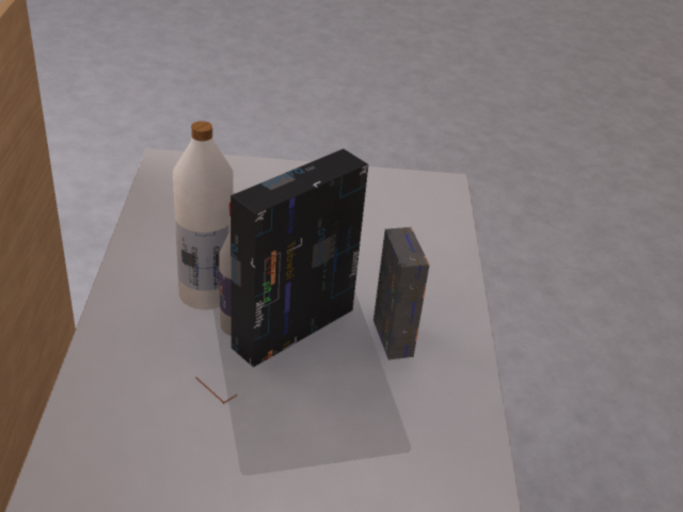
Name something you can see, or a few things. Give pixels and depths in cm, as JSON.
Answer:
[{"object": "box", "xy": [400, 292], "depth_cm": 127.8}, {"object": "bottle", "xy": [201, 217], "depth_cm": 131.0}]

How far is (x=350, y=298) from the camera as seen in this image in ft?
4.663

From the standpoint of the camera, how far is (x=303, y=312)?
1347mm

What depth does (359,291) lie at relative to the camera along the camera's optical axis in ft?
4.877

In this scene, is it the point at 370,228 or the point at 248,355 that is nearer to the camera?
the point at 248,355

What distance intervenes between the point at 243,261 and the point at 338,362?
0.238 meters

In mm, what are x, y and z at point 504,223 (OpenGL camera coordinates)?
(540, 108, -2903)

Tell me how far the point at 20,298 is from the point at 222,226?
587 millimetres

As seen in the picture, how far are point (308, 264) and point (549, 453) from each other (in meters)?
1.118

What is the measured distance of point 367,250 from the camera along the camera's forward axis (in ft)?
5.181

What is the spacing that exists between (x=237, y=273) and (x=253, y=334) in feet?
0.320

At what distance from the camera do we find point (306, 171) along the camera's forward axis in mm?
1244

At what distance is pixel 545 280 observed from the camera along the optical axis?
268.1 centimetres

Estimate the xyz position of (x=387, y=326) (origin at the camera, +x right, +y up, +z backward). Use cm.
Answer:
(7.1, -10.9, -134.7)

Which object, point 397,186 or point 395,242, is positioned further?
point 397,186

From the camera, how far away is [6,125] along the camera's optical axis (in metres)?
1.571

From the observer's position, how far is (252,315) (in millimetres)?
1267
